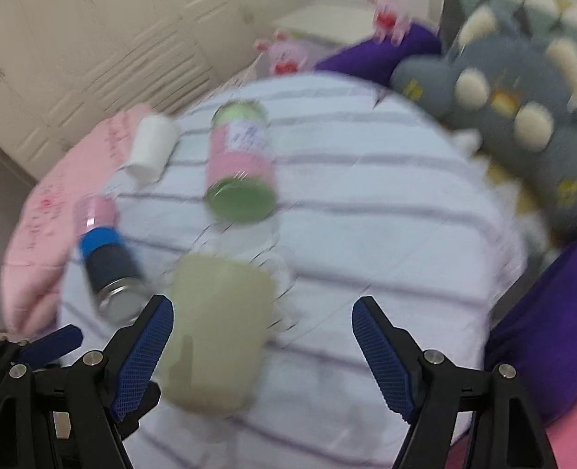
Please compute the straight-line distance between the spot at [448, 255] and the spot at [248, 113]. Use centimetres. 24.1 centimetres
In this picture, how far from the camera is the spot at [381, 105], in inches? 11.9 inches
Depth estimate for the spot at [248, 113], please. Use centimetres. 29.1 centimetres
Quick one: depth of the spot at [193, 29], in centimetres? 144.8 centimetres
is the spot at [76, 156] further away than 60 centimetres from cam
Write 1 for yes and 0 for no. 1
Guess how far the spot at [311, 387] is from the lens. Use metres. 0.179 metres
